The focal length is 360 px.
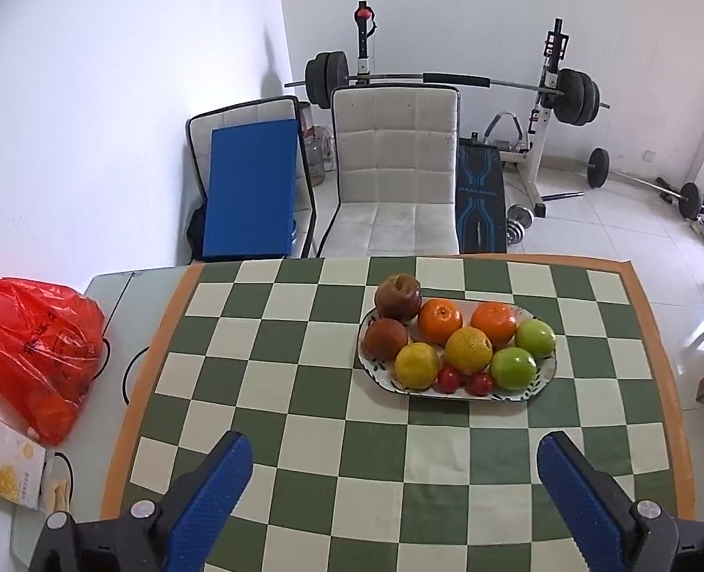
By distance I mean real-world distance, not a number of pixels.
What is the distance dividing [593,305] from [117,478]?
83.3cm

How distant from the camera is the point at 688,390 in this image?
98.9 cm

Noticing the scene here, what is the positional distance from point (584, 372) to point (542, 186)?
77.18 inches

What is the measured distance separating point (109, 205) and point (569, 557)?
1.185 meters

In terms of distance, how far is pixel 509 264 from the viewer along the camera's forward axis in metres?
0.582

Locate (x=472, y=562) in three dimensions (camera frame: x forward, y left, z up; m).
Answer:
(0.293, -0.130, -0.310)

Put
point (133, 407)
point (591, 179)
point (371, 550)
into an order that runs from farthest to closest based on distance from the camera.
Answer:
point (591, 179) → point (133, 407) → point (371, 550)

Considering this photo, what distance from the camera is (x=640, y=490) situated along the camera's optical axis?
0.970 feet

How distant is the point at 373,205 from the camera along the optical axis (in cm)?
123.1

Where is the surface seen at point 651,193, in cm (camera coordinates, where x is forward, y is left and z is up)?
(197.3, -227.7, 83.2)

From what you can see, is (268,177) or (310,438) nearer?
(310,438)

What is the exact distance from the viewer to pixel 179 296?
24.64 inches

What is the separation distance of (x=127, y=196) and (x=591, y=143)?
103.75 inches

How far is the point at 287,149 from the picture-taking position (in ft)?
3.411

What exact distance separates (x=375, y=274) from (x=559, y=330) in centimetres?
31.6

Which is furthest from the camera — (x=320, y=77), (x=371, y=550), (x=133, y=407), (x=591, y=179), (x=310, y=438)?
(x=591, y=179)

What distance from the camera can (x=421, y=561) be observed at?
0.998ft

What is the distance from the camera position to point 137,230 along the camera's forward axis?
0.905 meters

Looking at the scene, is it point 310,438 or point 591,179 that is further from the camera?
point 591,179

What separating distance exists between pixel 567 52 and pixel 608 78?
345 millimetres

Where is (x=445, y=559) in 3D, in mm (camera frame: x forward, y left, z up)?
(302, -99, -306)

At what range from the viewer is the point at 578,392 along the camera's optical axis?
411 mm

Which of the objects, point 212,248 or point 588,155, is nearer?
point 212,248
